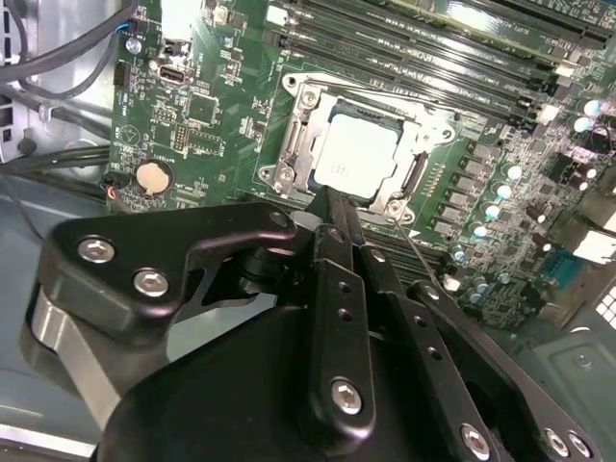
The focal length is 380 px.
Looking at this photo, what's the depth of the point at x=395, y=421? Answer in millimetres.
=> 71mm.
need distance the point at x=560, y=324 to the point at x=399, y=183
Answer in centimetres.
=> 14.2cm.
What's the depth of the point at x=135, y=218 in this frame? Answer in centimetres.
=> 8.3cm.
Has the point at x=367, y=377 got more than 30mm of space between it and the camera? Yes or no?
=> Yes.
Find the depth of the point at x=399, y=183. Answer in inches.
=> 9.1in.
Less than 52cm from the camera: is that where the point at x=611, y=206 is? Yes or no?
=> Yes.
